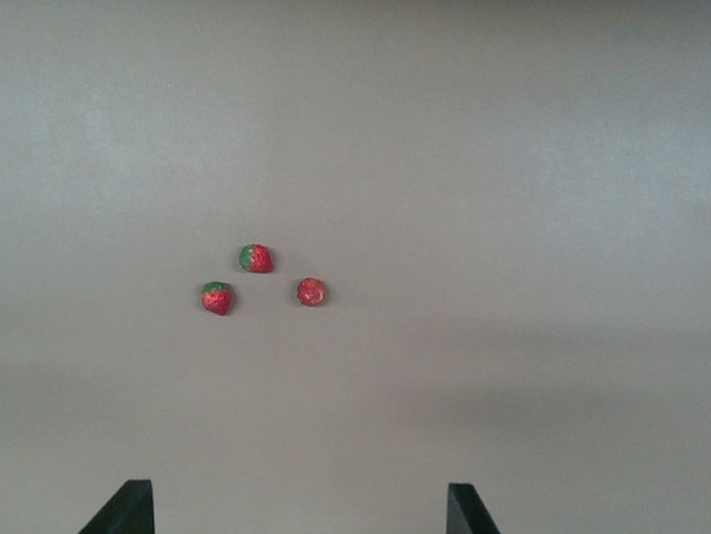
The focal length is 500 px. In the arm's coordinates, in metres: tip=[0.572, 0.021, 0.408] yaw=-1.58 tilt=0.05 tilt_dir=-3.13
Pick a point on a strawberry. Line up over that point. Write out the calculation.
Strawberry: at (255, 259)
Spot straight below the gripper: (324, 306)
Gap right in the picture ≈ -0.072 m
Gap up in the picture ≈ 0.056 m
Picture right, in the arm's axes = (cos(yaw), sin(yaw)) = (cos(-1.58), sin(-1.58)) = (-0.009, -1.000)
Picture up, in the arm's axes = (-sin(yaw), cos(yaw)) = (1.000, -0.009)
Move = gap right × picture right + gap up × picture up = -0.072 × (-0.009, -1.000) + 0.056 × (1.000, -0.009) = (0.057, 0.071) m
Goal = tip + move = (0.572, 0.021) + (0.057, 0.071) = (0.629, 0.092) m
Length of the move = √(0.057² + 0.071²) = 0.091 m
Lined up before moving (within 0.02 m)? 0.091 ≥ 0.02, so no
